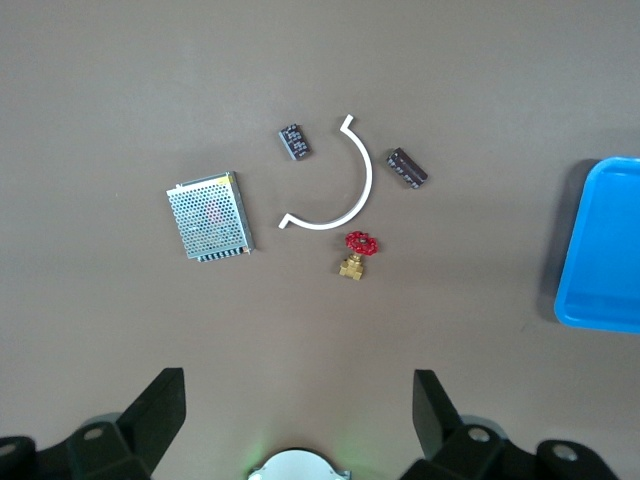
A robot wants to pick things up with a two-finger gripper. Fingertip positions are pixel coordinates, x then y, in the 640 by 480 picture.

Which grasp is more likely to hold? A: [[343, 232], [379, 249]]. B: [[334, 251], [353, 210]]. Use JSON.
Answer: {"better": "A", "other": "slips"}

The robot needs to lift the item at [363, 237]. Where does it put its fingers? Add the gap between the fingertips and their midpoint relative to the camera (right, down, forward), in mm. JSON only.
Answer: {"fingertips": [[338, 228], [384, 253]], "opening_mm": 83, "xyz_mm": [60, -5, 612]}

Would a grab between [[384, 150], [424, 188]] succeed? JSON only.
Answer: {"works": true}

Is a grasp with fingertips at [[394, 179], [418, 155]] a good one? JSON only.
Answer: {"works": true}

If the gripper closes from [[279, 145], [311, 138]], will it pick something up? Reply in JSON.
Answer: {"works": true}

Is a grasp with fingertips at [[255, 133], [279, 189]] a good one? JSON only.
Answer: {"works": false, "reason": "misses"}

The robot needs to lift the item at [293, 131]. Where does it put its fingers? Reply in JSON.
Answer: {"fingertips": [[282, 150], [310, 134]]}

